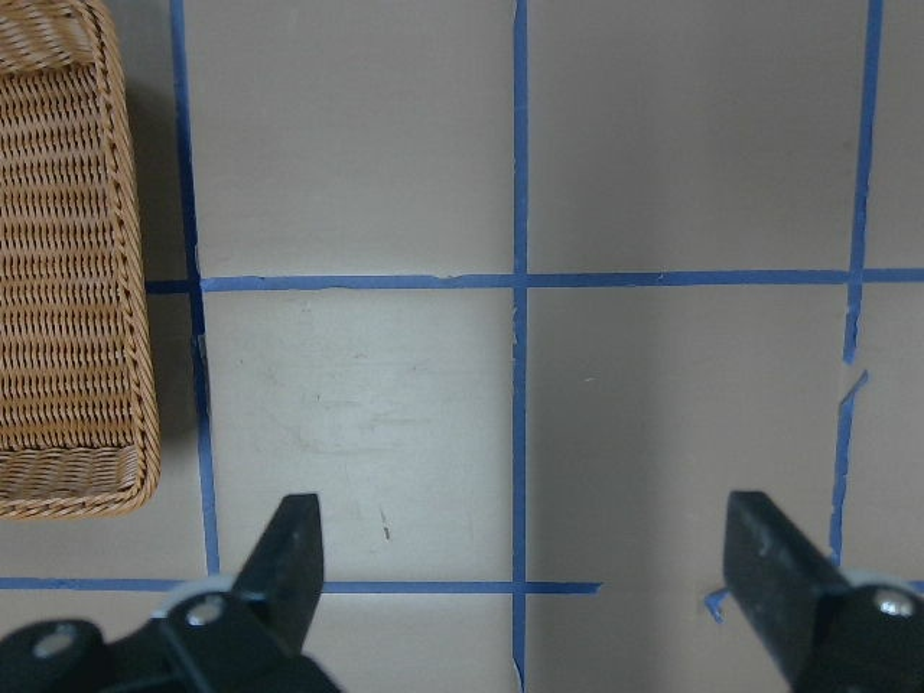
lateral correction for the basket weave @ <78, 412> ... left
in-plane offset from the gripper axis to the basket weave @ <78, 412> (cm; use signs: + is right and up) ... (-30.4, -7.7)
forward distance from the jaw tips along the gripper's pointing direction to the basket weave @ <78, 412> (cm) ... 31.2
